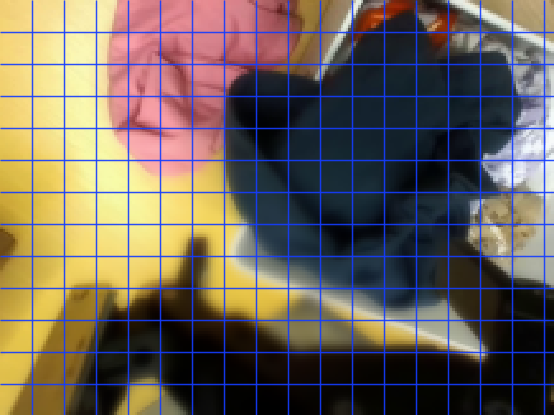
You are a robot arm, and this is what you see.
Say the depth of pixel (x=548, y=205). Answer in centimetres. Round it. 56
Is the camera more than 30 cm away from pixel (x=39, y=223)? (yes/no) Yes
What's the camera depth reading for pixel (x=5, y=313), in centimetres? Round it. 70
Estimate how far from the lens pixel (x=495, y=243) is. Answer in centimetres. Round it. 51
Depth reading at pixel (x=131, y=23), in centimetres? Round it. 42
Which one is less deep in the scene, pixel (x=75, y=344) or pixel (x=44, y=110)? pixel (x=75, y=344)
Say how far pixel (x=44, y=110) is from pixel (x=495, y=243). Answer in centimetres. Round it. 56
